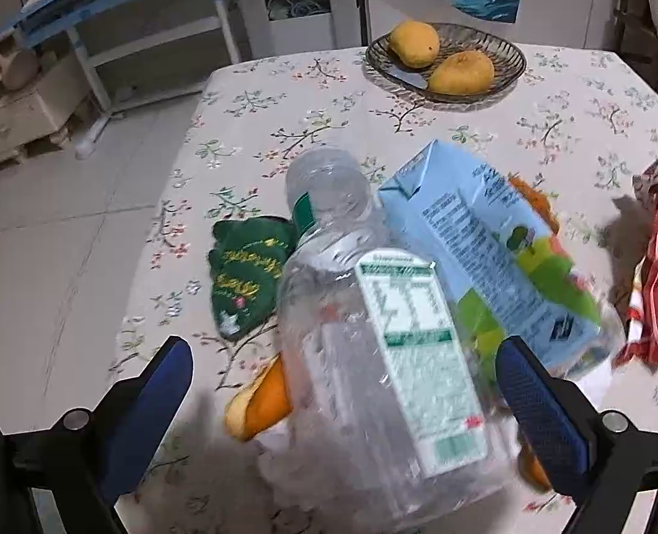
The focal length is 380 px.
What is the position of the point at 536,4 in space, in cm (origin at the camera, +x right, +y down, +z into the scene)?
(67.0, -83.3, 87.4)

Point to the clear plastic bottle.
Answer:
(381,370)

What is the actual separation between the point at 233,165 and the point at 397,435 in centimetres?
23.2

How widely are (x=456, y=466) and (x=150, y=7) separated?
1.534 metres

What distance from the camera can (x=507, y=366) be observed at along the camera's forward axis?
0.338 ft

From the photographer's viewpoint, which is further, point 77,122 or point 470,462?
point 77,122

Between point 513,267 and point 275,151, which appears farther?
point 275,151

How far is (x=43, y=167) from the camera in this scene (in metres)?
1.150

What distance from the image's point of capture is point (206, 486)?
0.150 metres

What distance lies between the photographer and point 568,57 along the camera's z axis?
1.048 ft

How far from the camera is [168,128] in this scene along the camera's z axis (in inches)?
44.24

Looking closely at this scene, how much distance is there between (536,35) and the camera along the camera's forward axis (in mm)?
971

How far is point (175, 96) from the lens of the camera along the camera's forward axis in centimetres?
123.8

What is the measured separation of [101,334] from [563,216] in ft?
2.743

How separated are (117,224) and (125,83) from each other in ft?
2.741

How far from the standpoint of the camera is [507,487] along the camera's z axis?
134 mm

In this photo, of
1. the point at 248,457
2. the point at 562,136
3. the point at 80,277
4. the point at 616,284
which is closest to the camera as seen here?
the point at 248,457

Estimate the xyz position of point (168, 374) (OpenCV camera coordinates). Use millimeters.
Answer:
(-45, 31, 98)
